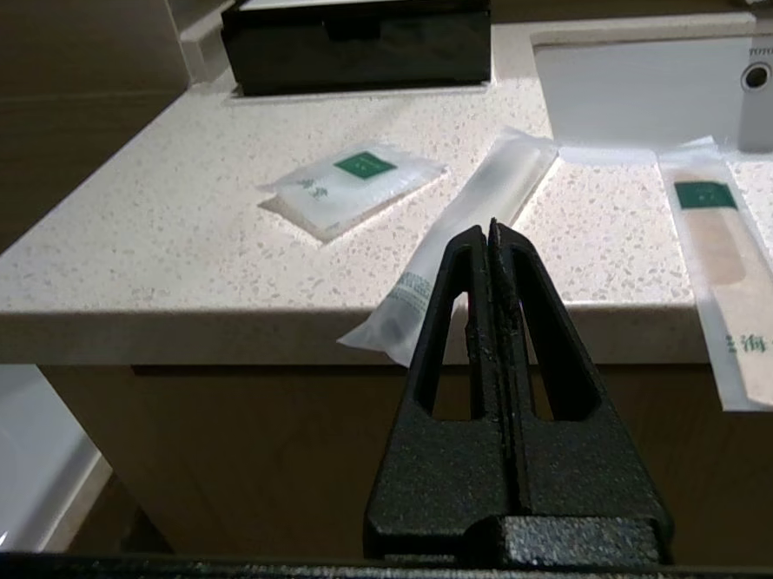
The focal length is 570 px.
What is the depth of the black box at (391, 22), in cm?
45.0
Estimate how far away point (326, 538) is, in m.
0.43
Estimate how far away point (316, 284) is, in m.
0.27
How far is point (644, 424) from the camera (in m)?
0.31
